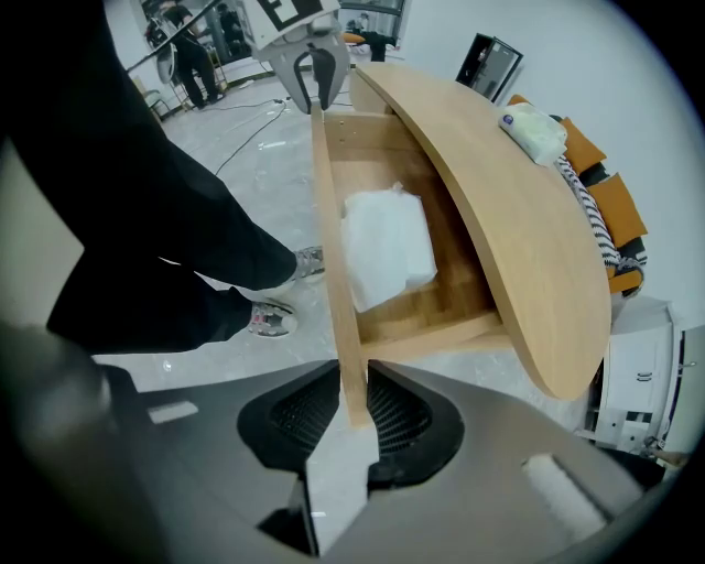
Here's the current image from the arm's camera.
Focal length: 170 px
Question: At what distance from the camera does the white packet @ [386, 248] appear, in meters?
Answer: Looks like 0.144 m.

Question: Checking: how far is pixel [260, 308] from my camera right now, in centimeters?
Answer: Estimated at 44.6 cm.

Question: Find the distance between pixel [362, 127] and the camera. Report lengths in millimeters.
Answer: Roughly 222 mm from the viewpoint.

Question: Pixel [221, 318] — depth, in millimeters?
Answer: It's about 335 mm away.

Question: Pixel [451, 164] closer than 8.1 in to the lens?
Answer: yes

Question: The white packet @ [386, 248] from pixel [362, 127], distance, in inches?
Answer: That's roughly 9.5 in.

